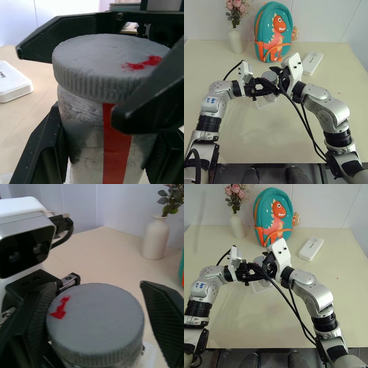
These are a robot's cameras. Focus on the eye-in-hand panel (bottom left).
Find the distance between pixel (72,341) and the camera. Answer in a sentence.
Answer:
The z-distance from the camera to pixel (72,341) is 6.5 cm.
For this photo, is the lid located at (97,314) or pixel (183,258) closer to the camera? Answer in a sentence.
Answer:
From the camera's viewpoint, the closer of the lid located at (97,314) and pixel (183,258) is the lid located at (97,314).
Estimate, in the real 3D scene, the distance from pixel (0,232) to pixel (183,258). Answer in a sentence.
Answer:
The estimated distance from pixel (183,258) to pixel (0,232) is 39.7 cm.
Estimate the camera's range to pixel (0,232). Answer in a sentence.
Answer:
Pixel (0,232) lies at roughly 8.3 cm from the camera.
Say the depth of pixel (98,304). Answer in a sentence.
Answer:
The range from the camera to pixel (98,304) is 8.0 cm.
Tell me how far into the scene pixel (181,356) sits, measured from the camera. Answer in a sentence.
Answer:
In camera coordinates, pixel (181,356) has a depth of 6.4 cm.
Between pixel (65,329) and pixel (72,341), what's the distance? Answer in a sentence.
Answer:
The real-world distance between pixel (65,329) and pixel (72,341) is approximately 0.7 cm.
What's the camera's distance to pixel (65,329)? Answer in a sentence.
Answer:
The estimated depth of pixel (65,329) from the camera is 7.0 cm.
